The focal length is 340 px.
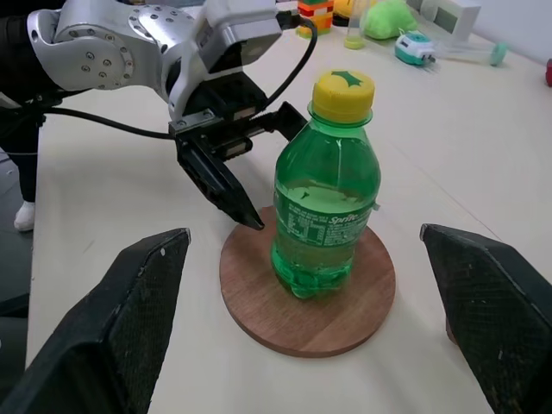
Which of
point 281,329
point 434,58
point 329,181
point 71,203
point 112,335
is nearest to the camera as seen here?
point 112,335

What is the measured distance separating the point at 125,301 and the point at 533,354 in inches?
2.88

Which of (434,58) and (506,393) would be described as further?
(434,58)

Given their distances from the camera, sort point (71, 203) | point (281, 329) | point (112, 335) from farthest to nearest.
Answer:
point (71, 203), point (281, 329), point (112, 335)

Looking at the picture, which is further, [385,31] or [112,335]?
[385,31]

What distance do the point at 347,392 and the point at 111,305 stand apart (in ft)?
0.68

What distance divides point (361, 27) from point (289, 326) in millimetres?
579

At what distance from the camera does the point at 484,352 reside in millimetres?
73

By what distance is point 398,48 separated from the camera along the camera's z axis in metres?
0.59

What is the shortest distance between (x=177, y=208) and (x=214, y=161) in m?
0.12

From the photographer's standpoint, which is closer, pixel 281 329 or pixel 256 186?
pixel 281 329

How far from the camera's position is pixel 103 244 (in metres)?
0.30

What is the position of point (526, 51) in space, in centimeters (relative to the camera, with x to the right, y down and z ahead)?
(47.5, -28.9, 63.6)

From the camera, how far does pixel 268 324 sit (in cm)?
24.2

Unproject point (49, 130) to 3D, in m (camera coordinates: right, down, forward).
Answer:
(-0.264, -0.090, 0.403)

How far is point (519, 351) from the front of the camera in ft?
0.21

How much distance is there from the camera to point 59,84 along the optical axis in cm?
26.2

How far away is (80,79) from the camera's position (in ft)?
0.86

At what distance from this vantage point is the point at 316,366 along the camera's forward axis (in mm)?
234

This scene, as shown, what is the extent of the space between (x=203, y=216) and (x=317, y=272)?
13.2 cm

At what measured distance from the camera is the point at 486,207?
35.1 cm

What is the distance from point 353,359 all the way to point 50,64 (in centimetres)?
30.5

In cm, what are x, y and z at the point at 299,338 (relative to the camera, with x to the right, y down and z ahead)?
(1.9, 9.1, 23.6)
